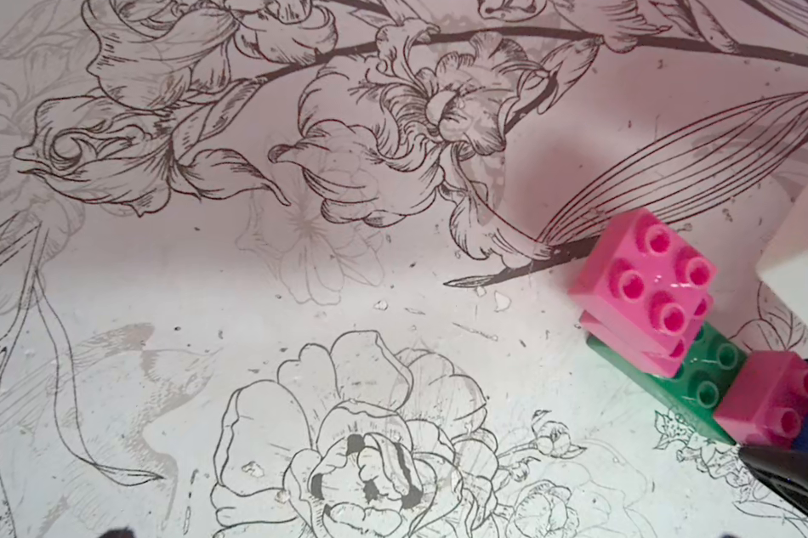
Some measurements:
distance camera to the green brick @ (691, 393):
8.4 inches
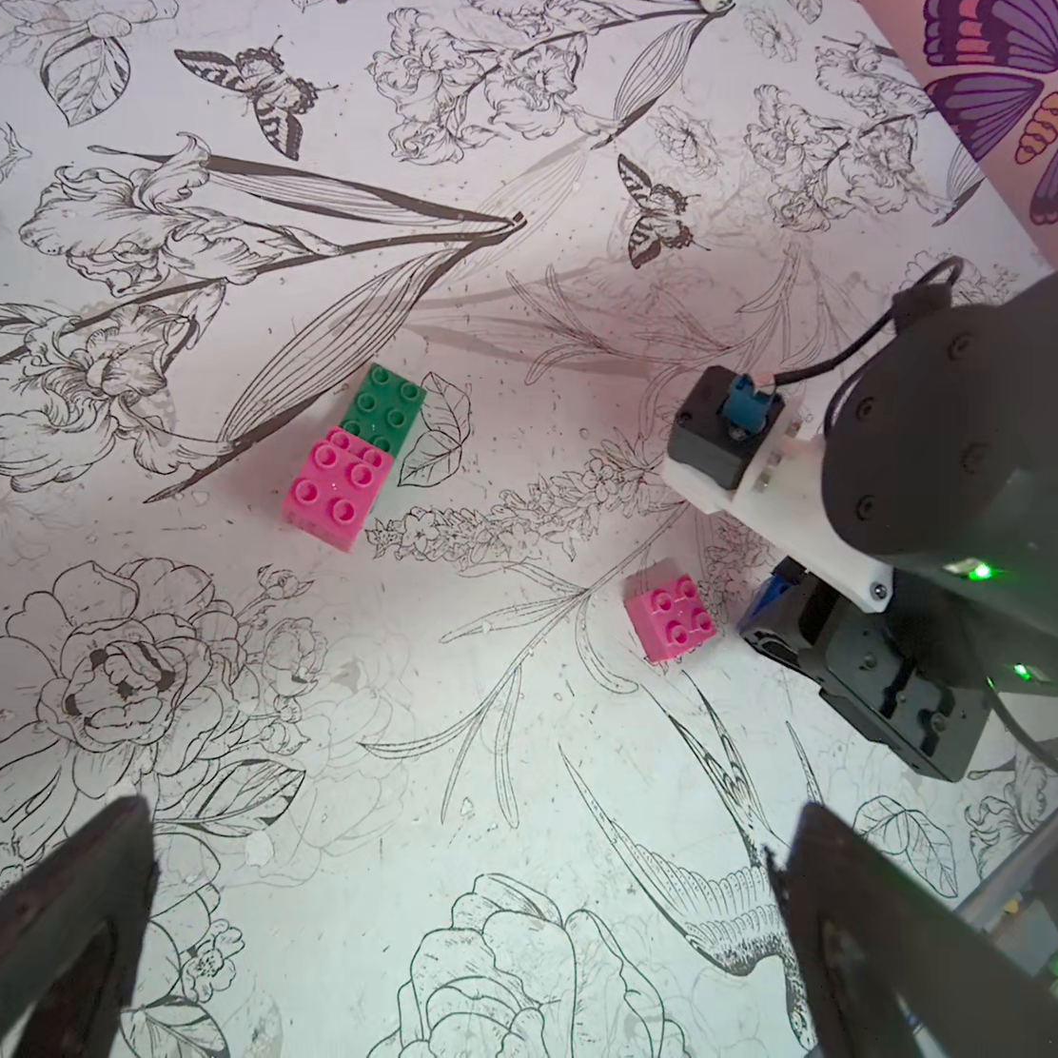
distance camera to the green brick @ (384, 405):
12.4 inches
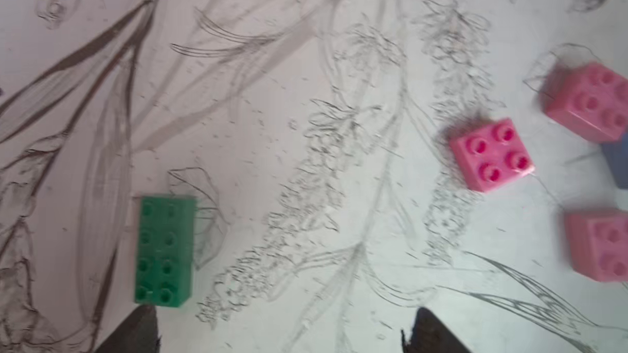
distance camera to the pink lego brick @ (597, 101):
7.8 inches
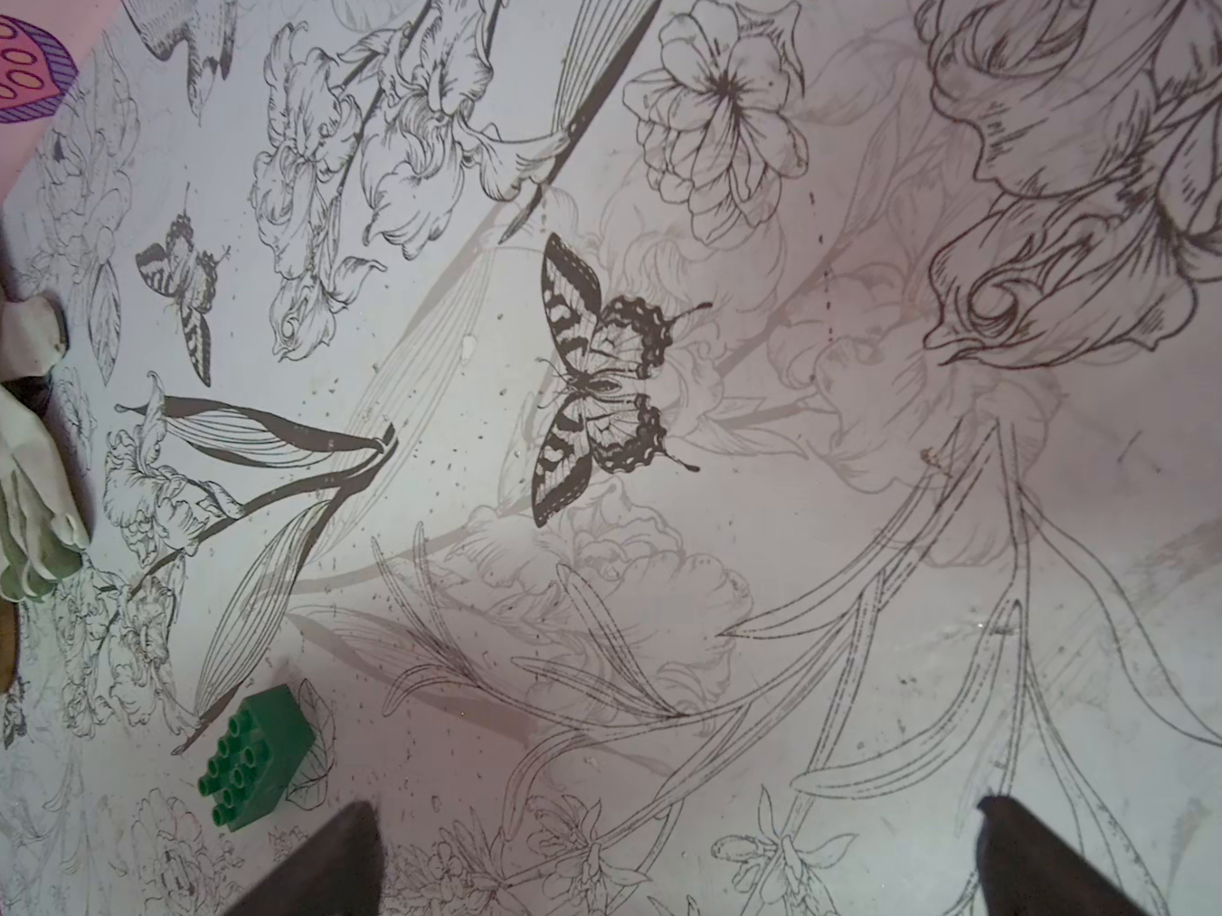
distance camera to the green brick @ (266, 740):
11.0 inches
